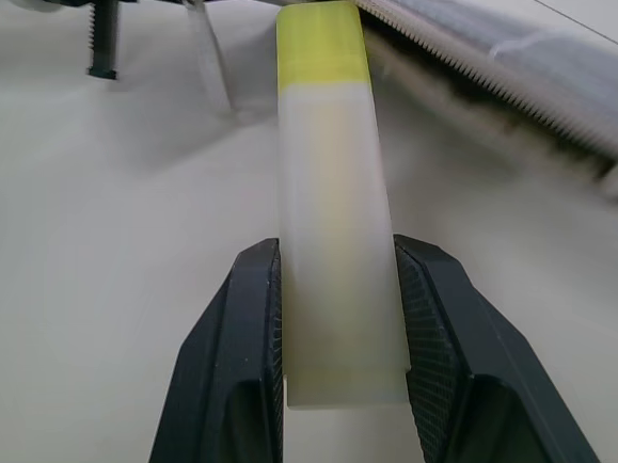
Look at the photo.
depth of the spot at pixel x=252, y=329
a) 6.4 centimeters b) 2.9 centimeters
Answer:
a
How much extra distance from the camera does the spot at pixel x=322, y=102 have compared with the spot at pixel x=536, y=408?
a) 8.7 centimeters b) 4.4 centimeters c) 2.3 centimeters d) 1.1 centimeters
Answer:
b
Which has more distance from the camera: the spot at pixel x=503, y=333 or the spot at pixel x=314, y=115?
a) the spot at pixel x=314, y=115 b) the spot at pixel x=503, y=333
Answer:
a
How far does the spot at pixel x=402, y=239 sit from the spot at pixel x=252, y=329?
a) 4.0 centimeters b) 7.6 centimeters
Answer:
a
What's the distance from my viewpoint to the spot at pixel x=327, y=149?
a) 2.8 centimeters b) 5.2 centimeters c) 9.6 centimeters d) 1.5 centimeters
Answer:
c
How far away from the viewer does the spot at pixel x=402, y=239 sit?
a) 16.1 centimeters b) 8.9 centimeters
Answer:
b
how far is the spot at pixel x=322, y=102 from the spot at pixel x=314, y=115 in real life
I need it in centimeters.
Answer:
0.4 centimeters.
